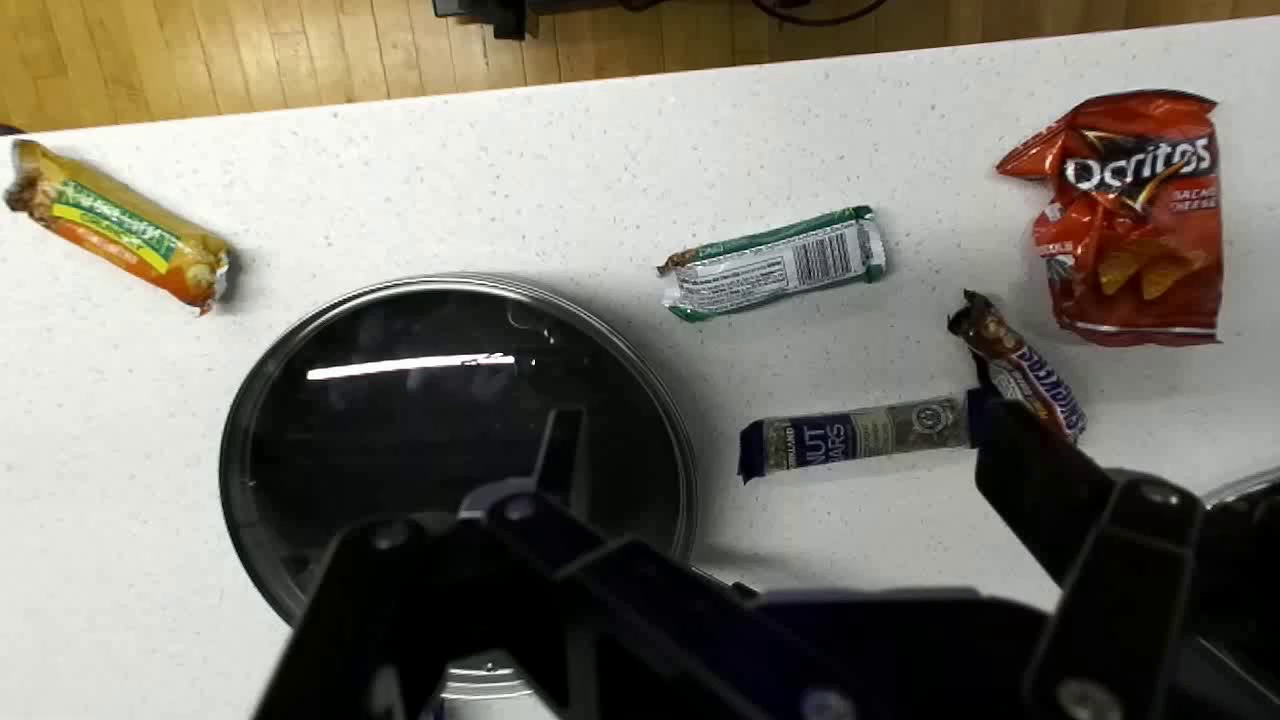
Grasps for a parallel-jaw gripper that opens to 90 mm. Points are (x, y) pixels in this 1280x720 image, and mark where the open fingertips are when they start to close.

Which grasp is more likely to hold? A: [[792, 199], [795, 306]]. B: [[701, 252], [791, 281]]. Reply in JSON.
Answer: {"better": "A", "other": "too_narrow"}

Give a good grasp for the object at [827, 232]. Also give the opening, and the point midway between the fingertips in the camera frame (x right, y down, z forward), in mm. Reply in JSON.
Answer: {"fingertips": [[759, 214], [777, 307]], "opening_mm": 59, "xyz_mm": [74, -54, 442]}

